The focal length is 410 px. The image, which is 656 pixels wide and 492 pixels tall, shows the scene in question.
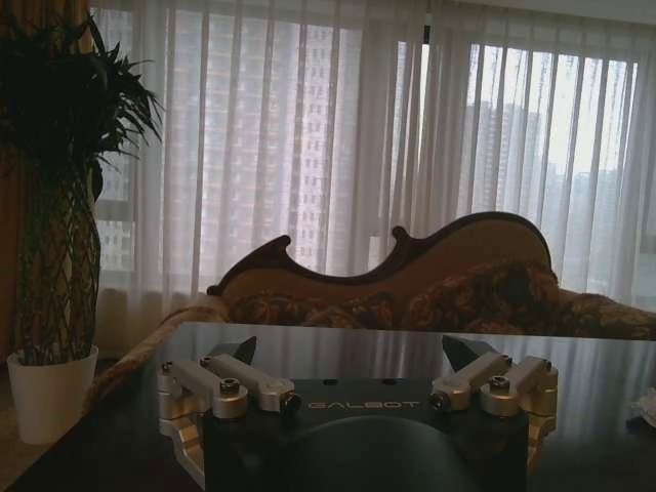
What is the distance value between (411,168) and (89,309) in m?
1.923

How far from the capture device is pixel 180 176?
241.4cm

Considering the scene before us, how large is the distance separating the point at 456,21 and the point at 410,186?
1080 mm

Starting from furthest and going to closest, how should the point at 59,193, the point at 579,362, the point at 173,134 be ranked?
the point at 173,134 → the point at 59,193 → the point at 579,362

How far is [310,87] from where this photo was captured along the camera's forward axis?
244.6 centimetres

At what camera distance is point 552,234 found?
2.681 metres

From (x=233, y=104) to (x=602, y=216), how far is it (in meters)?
2.517

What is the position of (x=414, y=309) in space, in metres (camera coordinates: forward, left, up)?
(1.738, -0.367, -0.250)

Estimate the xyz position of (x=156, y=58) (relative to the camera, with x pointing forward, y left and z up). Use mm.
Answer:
(2358, 1014, 1128)

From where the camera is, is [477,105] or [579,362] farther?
[477,105]

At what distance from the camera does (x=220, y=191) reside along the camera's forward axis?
2.440m

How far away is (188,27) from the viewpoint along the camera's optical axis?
2.351m

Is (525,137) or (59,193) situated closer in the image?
(59,193)

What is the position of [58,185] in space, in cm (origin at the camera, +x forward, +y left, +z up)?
(163.4, 110.0, 26.9)

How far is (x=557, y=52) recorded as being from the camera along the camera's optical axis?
2.598 metres

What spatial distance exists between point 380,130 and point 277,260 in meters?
1.144

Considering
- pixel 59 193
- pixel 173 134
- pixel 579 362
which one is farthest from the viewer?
pixel 173 134

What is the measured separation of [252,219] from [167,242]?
1.729ft

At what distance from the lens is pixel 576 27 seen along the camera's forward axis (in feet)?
8.507

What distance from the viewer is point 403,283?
1928 mm

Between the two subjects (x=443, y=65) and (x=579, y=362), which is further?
(x=443, y=65)

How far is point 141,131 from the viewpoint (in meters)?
1.982

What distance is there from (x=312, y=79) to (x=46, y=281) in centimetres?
176.2
